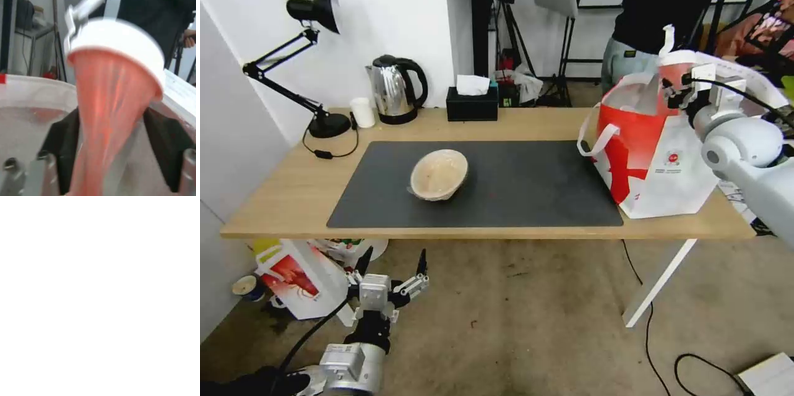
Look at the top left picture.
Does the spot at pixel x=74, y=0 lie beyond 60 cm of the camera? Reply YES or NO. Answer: YES
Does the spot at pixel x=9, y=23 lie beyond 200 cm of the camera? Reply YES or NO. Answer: NO
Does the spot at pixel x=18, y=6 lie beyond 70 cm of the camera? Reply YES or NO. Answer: YES
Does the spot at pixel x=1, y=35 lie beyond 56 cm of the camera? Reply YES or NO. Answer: YES
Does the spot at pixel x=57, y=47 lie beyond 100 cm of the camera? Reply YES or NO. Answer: YES
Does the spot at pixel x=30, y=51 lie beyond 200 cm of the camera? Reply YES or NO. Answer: NO
